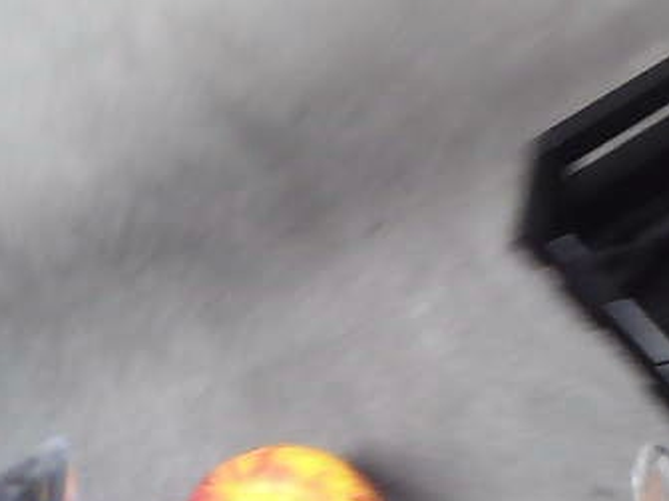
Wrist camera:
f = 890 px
Question: Compute the depth of pixel (202, 44) in camera coordinates. Measure in inches.
Answer: 17.8 in

Question: Quick one: pixel (90, 394) nearer the lens than pixel (104, 160)? Reply YES or NO.
Answer: YES

Question: What is the true 3D distance from pixel (104, 160) to pixel (484, 313)? Measure in inches.
Answer: 7.5 in

